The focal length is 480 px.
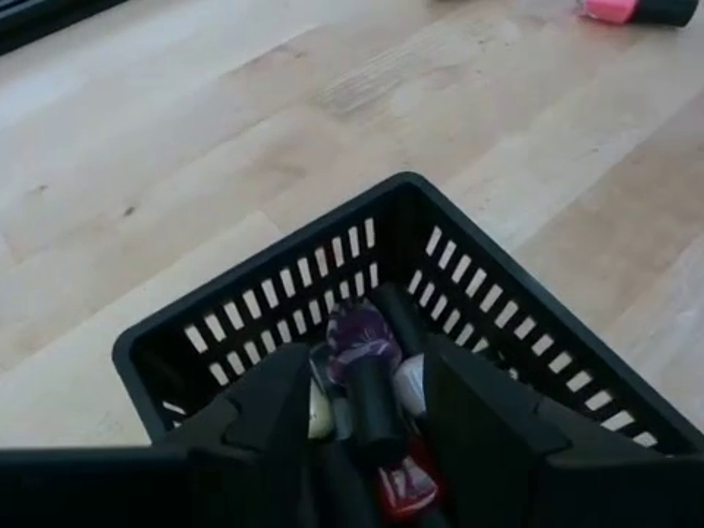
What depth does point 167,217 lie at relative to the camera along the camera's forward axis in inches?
8.60

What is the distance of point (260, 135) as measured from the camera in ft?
0.811

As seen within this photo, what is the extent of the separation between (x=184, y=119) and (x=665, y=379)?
250mm

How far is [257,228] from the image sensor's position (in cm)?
21.6

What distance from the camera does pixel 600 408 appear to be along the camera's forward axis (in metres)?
0.137

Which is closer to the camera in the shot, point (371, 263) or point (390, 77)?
point (371, 263)

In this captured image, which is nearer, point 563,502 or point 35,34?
point 563,502

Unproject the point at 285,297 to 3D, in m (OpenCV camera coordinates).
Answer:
(-0.022, 0.011, 0.157)

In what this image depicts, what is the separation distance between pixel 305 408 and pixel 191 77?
0.795 ft

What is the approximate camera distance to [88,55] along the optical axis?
283 millimetres

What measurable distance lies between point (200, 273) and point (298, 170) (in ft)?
0.233

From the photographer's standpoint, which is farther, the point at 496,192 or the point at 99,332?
the point at 496,192

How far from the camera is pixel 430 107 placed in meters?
0.259

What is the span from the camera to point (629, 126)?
25.3 centimetres

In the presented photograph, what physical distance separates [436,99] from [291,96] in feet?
0.262

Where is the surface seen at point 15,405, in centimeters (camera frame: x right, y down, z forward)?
(-12.8, 5.4, 17.1)

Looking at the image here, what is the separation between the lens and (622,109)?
0.851 ft

